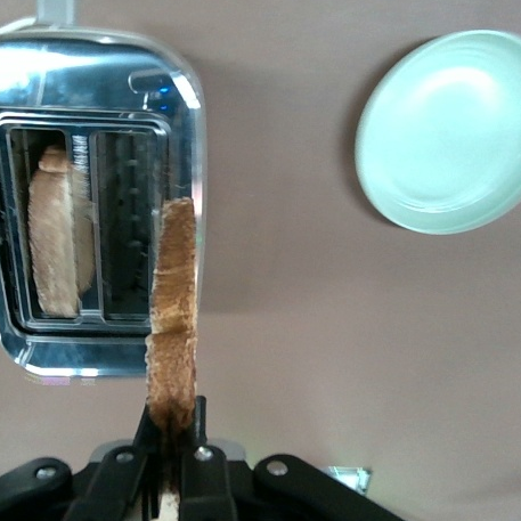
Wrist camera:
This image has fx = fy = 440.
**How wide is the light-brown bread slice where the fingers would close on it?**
1.5 centimetres

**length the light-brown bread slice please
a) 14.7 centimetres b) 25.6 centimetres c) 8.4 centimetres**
c

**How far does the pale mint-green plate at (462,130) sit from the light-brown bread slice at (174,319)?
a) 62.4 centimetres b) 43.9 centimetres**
b

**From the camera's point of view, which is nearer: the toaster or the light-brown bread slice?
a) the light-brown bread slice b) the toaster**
a

